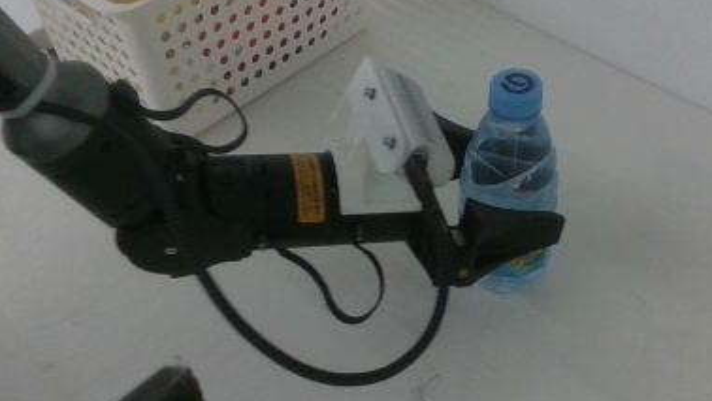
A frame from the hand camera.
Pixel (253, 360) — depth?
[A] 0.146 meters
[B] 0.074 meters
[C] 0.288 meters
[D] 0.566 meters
[D] 0.566 meters
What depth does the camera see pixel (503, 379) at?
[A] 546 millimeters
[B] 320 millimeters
[A] 546 millimeters
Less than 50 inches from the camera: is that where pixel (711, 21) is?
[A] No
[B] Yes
[B] Yes
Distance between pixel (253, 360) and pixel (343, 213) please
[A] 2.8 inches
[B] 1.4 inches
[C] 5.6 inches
[C] 5.6 inches
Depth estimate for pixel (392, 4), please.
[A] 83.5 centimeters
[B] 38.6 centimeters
[A] 83.5 centimeters
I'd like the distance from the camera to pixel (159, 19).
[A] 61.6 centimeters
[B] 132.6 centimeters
[A] 61.6 centimeters
